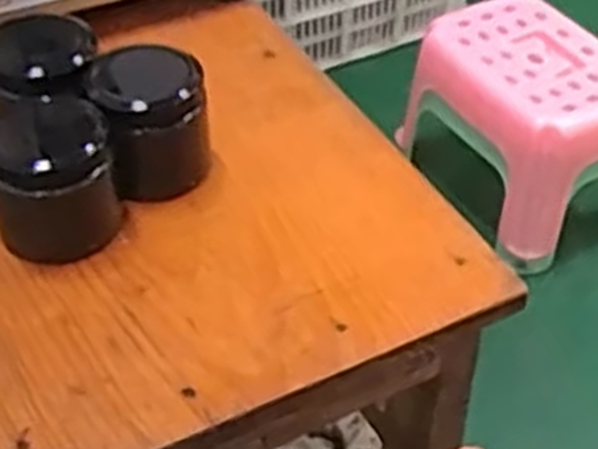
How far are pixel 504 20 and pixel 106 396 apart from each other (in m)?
0.883

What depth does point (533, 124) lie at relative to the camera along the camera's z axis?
1112mm

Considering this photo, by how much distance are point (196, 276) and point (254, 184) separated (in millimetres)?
79

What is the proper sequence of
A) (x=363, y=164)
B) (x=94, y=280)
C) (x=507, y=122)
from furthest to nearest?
1. (x=507, y=122)
2. (x=363, y=164)
3. (x=94, y=280)

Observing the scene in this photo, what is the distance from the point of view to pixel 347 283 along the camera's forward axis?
1.771ft

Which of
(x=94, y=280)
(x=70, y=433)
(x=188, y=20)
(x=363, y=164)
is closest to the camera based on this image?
(x=70, y=433)

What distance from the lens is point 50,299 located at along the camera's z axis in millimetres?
535

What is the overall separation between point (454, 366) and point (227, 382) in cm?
16.2

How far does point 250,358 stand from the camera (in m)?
0.512

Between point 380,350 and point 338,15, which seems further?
point 338,15

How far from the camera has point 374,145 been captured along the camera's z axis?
633 millimetres

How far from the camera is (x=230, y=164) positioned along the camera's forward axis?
620 mm

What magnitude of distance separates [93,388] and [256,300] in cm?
9.6

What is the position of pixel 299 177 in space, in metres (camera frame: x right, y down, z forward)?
(0.000, -0.027, 0.598)

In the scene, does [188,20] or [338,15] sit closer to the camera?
[188,20]

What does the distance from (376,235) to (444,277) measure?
0.152 feet

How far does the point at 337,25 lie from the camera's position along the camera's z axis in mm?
1480

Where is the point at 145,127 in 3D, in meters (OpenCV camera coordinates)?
(-0.083, -0.053, 0.560)

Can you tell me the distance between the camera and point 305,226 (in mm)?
568

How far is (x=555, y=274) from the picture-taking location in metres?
1.168

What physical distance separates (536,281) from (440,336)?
0.675m

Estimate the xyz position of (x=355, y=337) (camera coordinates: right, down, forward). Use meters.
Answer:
(0.029, 0.058, 0.518)

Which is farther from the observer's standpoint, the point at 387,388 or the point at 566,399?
the point at 566,399
